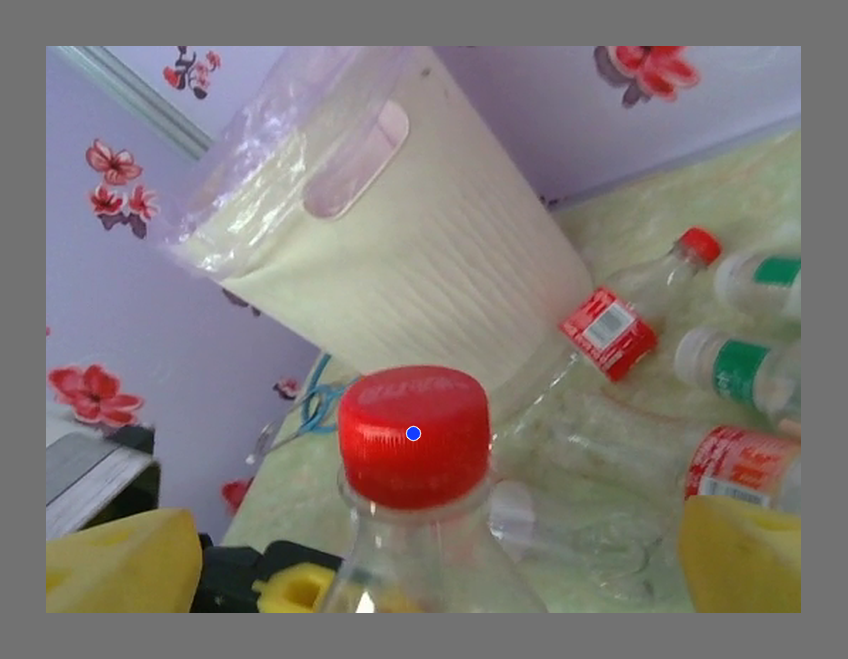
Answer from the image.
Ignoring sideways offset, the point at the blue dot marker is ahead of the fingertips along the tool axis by 9 mm.
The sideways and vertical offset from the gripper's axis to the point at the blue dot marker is 4 mm left and 13 mm up.
